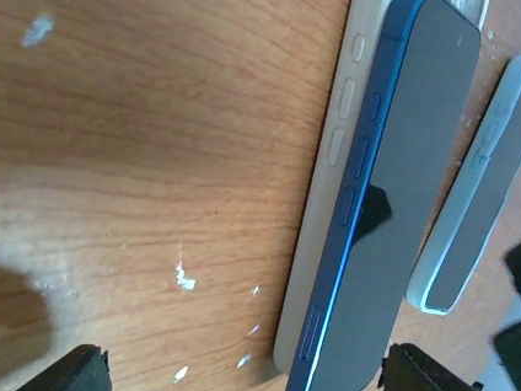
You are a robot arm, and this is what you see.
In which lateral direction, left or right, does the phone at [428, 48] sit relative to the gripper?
Right
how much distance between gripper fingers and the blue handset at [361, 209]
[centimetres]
~6.2 cm
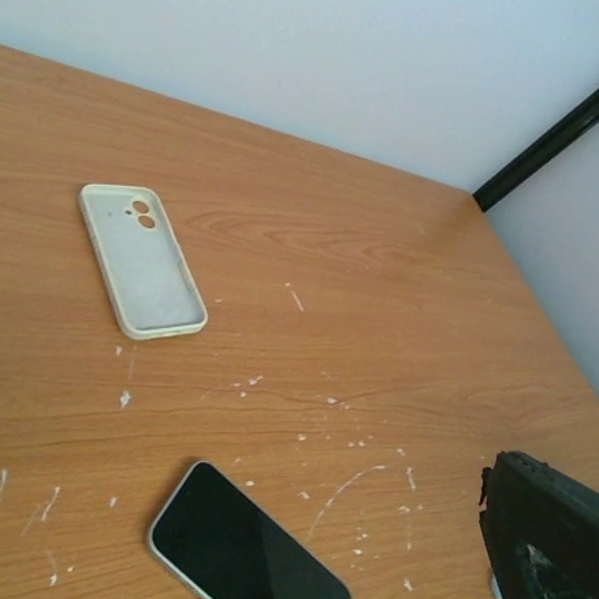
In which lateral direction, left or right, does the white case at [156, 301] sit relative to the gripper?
Left
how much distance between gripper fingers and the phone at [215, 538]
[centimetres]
~27.9 cm
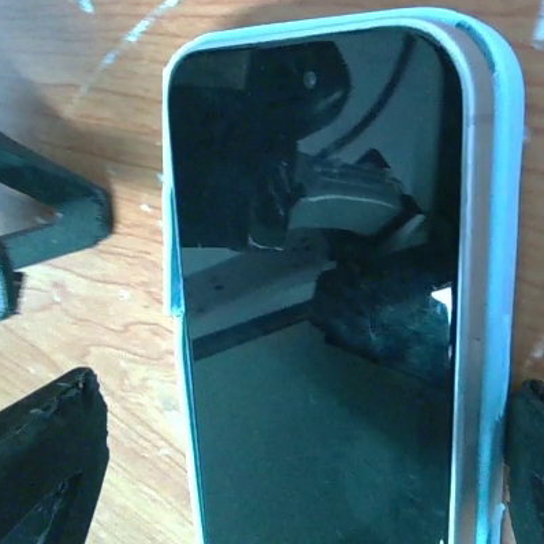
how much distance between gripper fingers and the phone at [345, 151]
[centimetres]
~4.4 cm
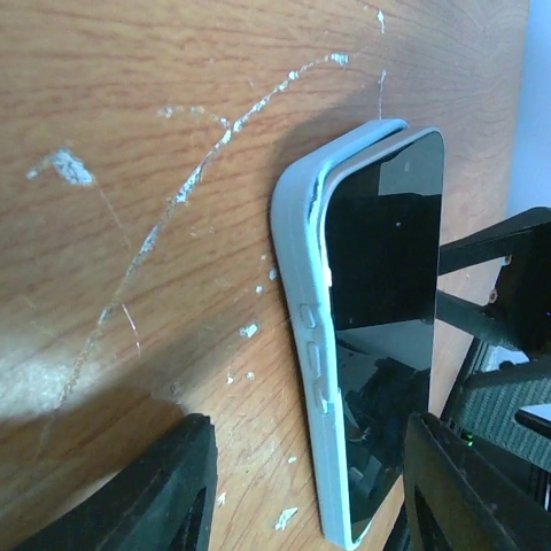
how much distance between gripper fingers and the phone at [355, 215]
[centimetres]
~5.5 cm
